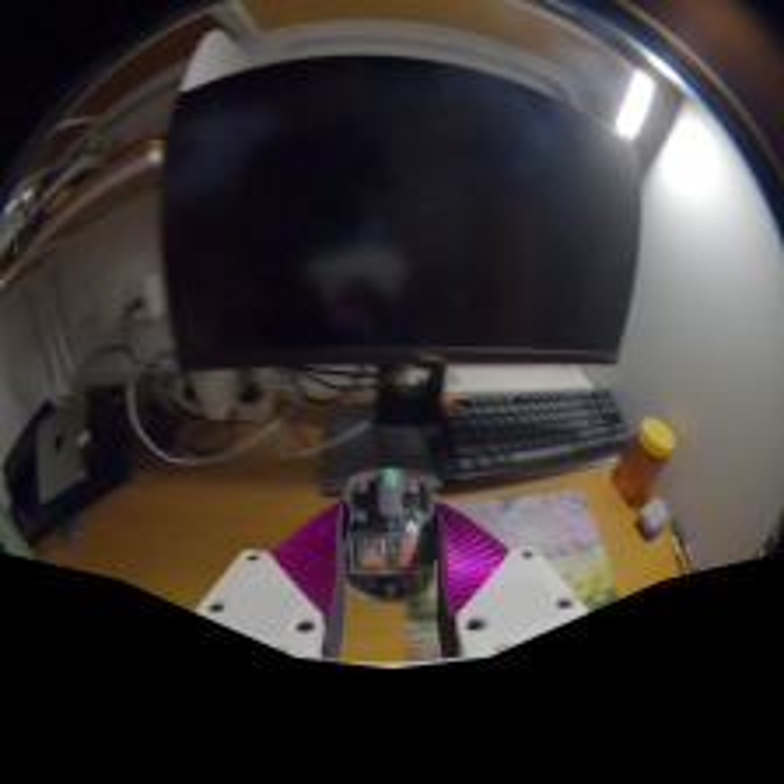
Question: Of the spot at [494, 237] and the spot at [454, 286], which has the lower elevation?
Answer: spot at [454, 286]

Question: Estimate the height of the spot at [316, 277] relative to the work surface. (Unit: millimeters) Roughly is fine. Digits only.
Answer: 266

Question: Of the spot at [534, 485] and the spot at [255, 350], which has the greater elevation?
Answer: spot at [255, 350]

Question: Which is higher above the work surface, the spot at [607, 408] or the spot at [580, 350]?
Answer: spot at [580, 350]

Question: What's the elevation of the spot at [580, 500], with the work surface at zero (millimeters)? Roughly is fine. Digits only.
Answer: 0

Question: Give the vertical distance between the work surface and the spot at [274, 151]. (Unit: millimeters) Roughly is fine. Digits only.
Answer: 388

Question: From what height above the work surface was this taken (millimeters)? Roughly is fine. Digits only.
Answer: 330

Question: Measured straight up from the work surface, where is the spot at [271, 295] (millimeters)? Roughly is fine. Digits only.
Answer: 251

